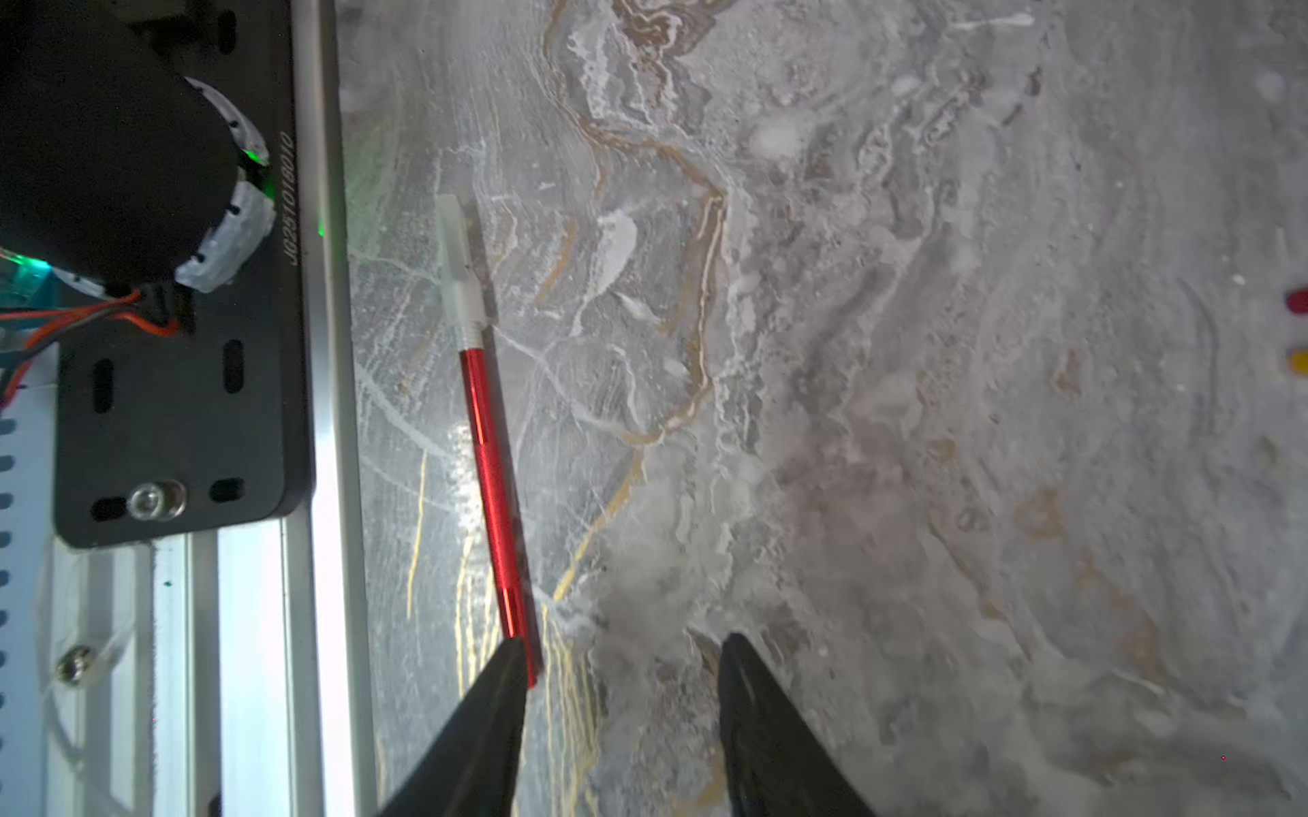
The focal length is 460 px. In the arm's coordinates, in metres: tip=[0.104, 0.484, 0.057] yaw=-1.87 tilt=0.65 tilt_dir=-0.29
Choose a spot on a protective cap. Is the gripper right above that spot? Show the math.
Protective cap: pixel (456, 269)
Spot straight below the gripper: (632, 611)
Gap right in the image ≈ -0.057 m
Gap up in the image ≈ 0.099 m
Image right, in the arm's axes = (cos(yaw), sin(yaw)) = (cos(-1.87), sin(-1.87)) = (-0.295, -0.956)
Image up, in the arm's axes = (-sin(yaw), cos(yaw)) = (0.956, -0.295)
Move = gap right × image right + gap up × image up = -0.057 × (-0.295, -0.956) + 0.099 × (0.956, -0.295) = (0.111, 0.025) m
Goal = tip + move = (0.104, 0.484) + (0.111, 0.025) = (0.215, 0.509) m
Distance to move = √(0.111² + 0.025²) = 0.114 m
Lined up (within 0.02 m)? 0.114 ≥ 0.02, so no
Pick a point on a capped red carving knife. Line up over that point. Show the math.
Capped red carving knife: pixel (489, 474)
Spot straight below the gripper: (632, 611)
Gap right in the image ≈ -0.043 m
Gap up in the image ≈ 0.038 m
Image right, in the arm's axes = (cos(yaw), sin(yaw)) = (cos(-1.87), sin(-1.87)) = (-0.295, -0.956)
Image up, in the arm's axes = (-sin(yaw), cos(yaw)) = (0.956, -0.295)
Move = gap right × image right + gap up × image up = -0.043 × (-0.295, -0.956) + 0.038 × (0.956, -0.295) = (0.049, 0.030) m
Goal = tip + move = (0.104, 0.484) + (0.049, 0.030) = (0.153, 0.514) m
Distance to move = √(0.049² + 0.030²) = 0.057 m
Lined up before moving (within 0.02 m)? 0.057 ≥ 0.02, so no
